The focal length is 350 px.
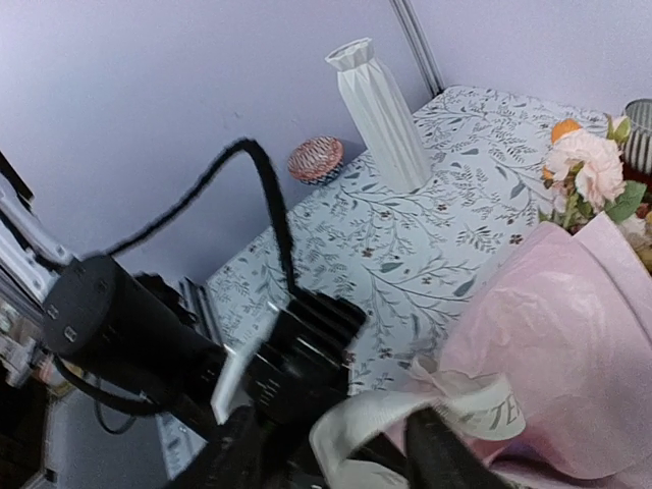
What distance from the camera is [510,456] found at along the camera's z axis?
189 mm

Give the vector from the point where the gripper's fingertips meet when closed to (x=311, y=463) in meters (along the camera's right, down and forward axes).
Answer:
(-0.008, 0.044, 0.037)

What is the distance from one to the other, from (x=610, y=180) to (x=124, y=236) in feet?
2.431

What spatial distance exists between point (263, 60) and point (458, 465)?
0.669m

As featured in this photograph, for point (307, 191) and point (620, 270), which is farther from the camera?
point (307, 191)

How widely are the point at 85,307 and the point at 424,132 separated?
636 millimetres

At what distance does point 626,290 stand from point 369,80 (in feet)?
1.224

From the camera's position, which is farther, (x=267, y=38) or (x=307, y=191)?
(x=307, y=191)

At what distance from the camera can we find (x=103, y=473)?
42.0 centimetres

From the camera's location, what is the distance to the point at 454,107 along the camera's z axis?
25.68 inches

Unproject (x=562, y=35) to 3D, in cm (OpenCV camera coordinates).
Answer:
(37.8, -33.3, 39.8)

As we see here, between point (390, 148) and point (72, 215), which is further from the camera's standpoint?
point (72, 215)

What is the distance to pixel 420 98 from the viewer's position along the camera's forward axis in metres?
0.778

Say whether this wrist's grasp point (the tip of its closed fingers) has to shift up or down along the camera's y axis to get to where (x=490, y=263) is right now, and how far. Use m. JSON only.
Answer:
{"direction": "up", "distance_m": 0.028}

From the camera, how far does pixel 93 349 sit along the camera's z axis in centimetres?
12.6

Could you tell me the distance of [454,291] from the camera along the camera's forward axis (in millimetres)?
381

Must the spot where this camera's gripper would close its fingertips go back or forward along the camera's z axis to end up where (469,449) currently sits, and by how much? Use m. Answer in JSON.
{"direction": "back", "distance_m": 0.030}

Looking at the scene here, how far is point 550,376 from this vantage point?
19.1cm

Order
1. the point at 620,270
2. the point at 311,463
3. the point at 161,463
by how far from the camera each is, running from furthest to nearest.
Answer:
the point at 161,463 → the point at 620,270 → the point at 311,463

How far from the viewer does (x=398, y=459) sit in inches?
5.53

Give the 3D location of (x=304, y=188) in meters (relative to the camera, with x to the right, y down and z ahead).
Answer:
(-0.048, -0.111, 0.713)

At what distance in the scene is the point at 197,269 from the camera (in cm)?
70.8

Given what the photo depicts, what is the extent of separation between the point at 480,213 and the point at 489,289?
219 millimetres

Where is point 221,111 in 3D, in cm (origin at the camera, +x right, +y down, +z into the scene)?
(-19.7, -24.3, 59.4)

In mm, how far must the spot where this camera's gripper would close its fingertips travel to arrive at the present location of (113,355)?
107

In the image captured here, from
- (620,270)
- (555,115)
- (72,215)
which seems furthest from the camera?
(72,215)

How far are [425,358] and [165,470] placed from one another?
39.0cm
